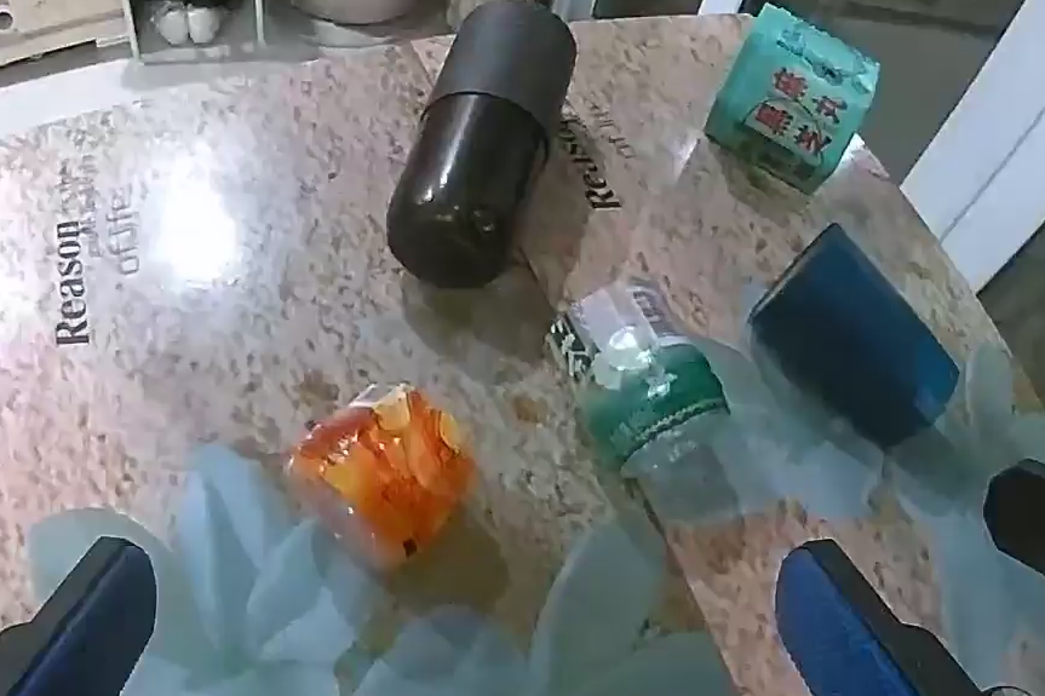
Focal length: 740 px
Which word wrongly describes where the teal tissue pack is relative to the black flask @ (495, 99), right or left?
left
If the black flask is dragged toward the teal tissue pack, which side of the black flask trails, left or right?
left
